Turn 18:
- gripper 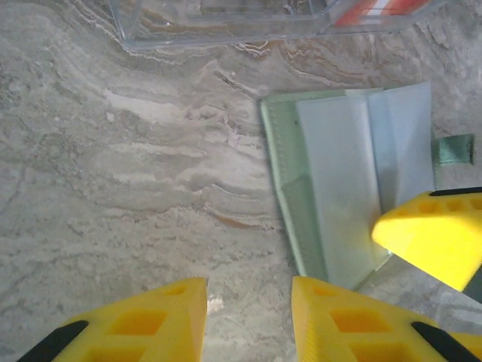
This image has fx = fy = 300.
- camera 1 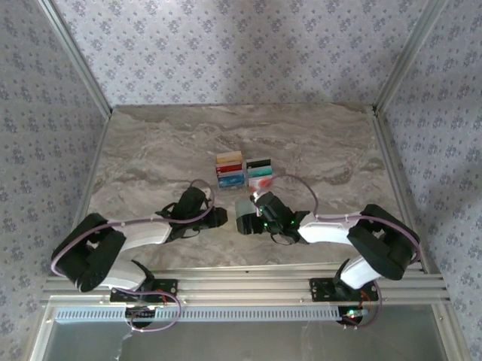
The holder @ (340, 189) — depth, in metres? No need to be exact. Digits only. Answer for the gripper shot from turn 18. 0.16
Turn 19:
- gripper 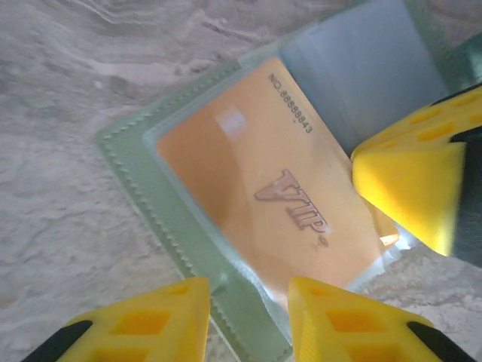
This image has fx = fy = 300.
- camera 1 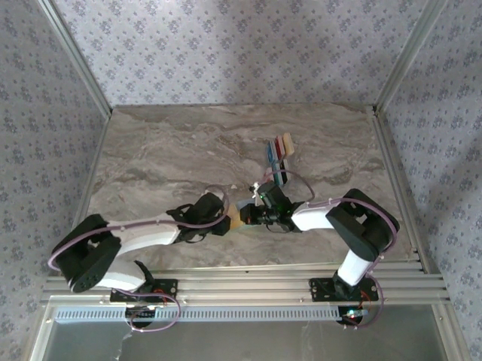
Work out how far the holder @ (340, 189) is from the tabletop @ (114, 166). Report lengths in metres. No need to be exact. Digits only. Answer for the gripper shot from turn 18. 0.11
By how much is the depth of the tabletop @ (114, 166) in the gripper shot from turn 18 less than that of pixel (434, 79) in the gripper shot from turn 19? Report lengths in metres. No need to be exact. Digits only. 0.05
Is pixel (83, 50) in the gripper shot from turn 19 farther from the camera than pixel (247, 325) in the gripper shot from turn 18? No.
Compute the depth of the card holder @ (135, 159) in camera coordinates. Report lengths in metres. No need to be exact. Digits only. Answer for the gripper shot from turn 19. 0.10
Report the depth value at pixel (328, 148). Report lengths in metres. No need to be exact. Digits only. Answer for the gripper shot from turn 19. 0.11
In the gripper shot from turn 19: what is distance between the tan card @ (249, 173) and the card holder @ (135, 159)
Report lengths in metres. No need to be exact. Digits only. 0.04
